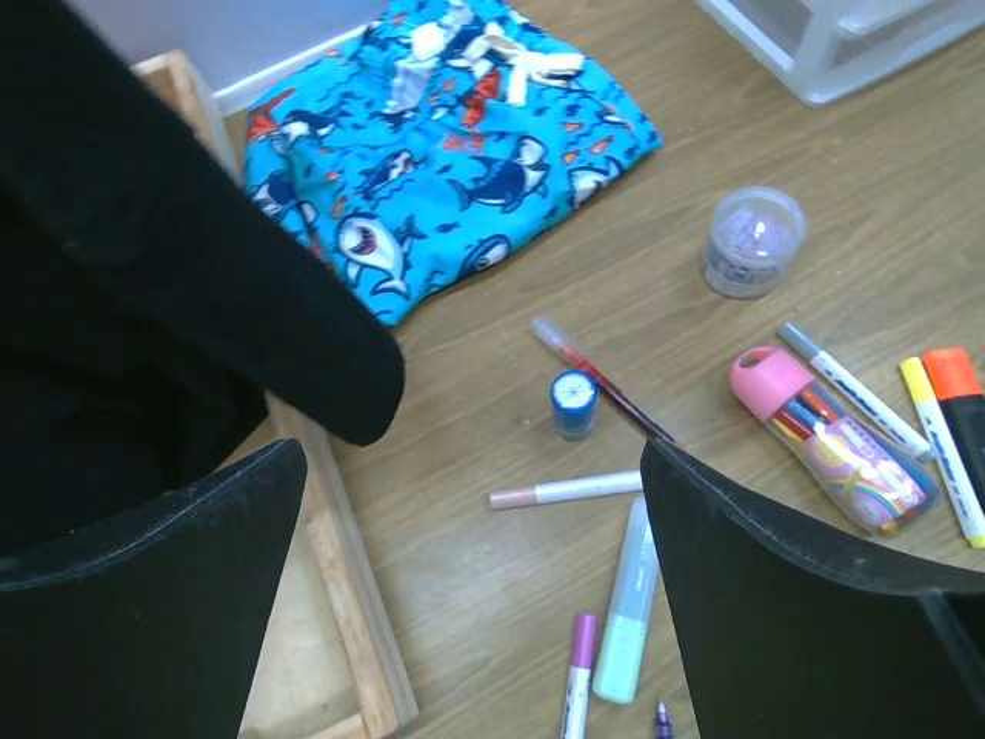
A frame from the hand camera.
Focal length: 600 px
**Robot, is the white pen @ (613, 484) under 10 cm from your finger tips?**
No.

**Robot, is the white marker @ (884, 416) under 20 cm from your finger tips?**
No.

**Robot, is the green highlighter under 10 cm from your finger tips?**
No.

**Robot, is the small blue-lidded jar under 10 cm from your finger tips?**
No.

